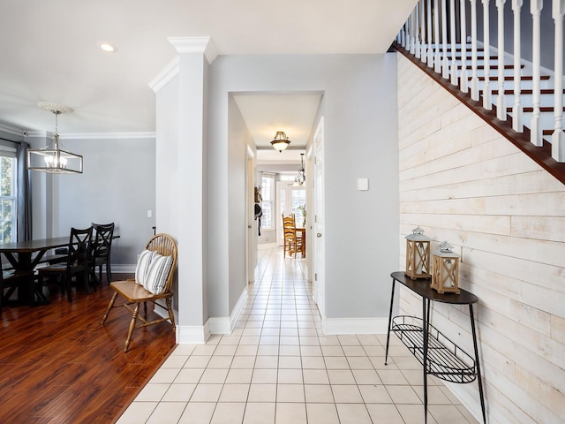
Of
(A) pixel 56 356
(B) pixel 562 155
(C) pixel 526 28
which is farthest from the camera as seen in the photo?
(C) pixel 526 28

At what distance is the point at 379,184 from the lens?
257cm

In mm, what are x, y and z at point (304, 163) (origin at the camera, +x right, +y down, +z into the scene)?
(645, -1436, 8172)

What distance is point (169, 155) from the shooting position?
2.80 m

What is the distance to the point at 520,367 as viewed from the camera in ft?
4.15

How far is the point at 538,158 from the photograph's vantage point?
3.76ft

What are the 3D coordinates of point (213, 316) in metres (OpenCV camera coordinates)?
(-0.65, 0.98, 2.57)

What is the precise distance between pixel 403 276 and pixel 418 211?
58cm

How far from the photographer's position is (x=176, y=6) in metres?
1.97

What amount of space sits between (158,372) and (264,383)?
78 centimetres

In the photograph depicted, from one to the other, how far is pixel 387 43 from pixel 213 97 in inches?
65.1

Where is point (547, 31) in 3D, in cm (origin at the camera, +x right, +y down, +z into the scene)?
(231, -157, 238)

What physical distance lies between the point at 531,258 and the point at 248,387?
5.67 feet

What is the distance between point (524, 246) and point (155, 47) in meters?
3.01

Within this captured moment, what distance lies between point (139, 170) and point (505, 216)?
17.2 feet

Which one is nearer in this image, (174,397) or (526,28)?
(174,397)

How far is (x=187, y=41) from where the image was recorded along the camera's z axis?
2334 mm

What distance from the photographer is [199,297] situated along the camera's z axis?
2377 millimetres

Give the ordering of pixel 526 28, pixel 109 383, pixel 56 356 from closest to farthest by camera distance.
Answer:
pixel 109 383 < pixel 56 356 < pixel 526 28

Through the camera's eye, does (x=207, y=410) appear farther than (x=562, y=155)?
Yes

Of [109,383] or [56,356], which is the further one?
[56,356]

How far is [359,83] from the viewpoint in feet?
8.43

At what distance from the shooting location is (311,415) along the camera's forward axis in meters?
1.55
